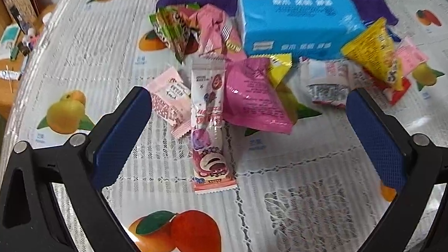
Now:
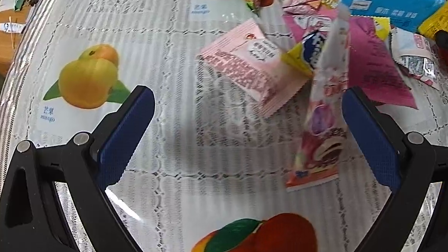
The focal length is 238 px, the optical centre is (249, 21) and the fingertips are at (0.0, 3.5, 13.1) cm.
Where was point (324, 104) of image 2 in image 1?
[198, 129]
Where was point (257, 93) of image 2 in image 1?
[172, 122]
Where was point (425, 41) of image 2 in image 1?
[341, 68]
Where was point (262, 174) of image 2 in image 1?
[176, 180]
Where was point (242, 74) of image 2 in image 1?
[160, 108]
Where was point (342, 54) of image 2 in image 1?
[210, 94]
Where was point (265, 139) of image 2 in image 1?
[178, 155]
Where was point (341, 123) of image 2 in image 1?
[216, 143]
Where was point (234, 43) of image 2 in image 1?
[159, 85]
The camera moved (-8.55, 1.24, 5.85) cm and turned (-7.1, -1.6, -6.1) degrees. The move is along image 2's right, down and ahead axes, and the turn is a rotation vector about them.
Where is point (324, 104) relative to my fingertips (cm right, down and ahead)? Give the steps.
Same point in image 1: (198, 129)
Lens distortion: too large to triangulate
Depth by eye ≈ 12.3 cm
Right of the camera ≈ 4.2 cm
Down from the camera ≈ 4.6 cm
Offset = (right, down, depth) - fingertips = (4.2, 4.6, 12.3) - (0.0, 3.5, 13.1) = (4.2, 1.1, -0.8) cm
Is that point where the fingertips would close? maybe
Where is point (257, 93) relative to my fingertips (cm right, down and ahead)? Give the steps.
Same point in image 1: (172, 122)
Lens distortion: too large to triangulate
Depth by eye ≈ 16.8 cm
Right of the camera ≈ 0.6 cm
Down from the camera ≈ 5.3 cm
Offset = (right, down, depth) - fingertips = (0.6, 5.3, 16.8) - (0.0, 3.5, 13.1) = (0.6, 1.8, 3.7) cm
Is that point where the fingertips would close? no
